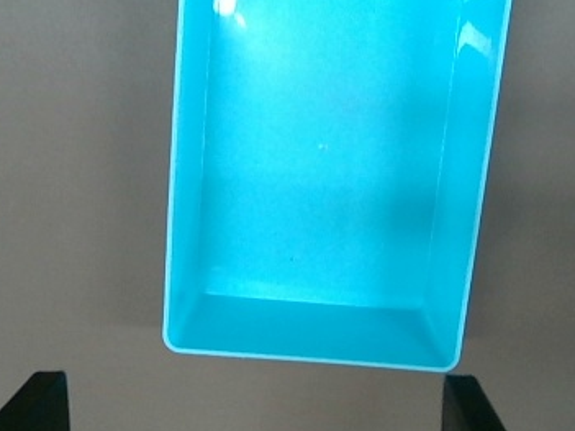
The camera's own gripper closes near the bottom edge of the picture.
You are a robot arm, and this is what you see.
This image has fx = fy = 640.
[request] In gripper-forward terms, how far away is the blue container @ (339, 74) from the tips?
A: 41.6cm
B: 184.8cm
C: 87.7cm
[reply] A: 41.6cm
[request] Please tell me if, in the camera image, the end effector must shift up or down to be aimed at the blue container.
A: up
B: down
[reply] A: up
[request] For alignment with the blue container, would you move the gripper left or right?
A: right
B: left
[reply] A: right
